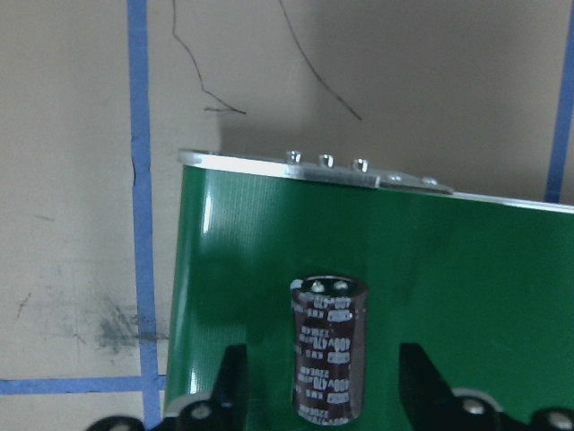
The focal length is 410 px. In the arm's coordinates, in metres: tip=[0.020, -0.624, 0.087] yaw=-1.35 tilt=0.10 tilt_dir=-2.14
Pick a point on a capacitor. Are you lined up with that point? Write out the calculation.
Capacitor: pixel (329, 312)
Spot straight below the gripper: (319, 358)
Error right in the image ≈ 0.005 m
Error up in the image ≈ 0.020 m
Image right, in the arm's axes = (cos(yaw), sin(yaw)) = (cos(-1.35), sin(-1.35)) = (0.219, -0.976)
Image up, in the arm's axes = (-sin(yaw), cos(yaw)) = (0.976, 0.219)
Move = error right * image right + error up * image up = 0.005 * (0.219, -0.976) + 0.020 * (0.976, 0.219) = (0.021, 0.000) m
Goal = tip + move = (0.020, -0.624) + (0.021, 0.000) = (0.041, -0.624) m
Length of the move = sqrt(0.021^2 + 0.000^2) = 0.021 m
Lined up (within 0.02 m)? 0.021 >= 0.02, so no
